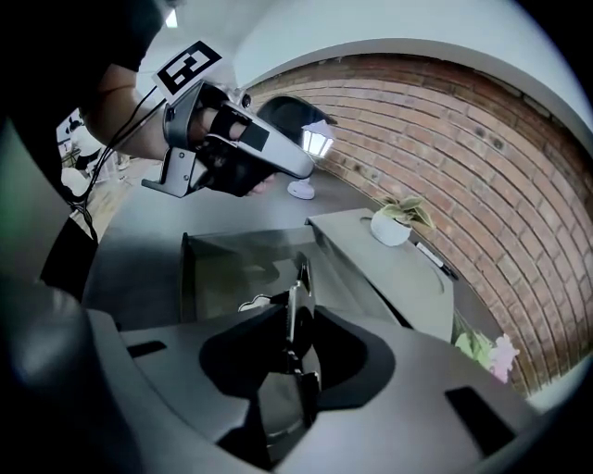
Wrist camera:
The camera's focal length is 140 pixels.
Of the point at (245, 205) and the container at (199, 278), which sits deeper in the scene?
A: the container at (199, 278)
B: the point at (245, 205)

B

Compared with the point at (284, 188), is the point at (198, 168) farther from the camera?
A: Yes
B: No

B

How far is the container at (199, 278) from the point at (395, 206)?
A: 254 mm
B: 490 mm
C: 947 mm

A

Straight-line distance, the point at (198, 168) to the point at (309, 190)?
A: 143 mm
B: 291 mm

B

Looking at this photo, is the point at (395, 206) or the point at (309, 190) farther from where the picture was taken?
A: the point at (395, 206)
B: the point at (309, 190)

B

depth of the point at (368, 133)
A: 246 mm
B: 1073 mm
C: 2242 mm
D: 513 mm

D

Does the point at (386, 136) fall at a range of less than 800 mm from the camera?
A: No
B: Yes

B

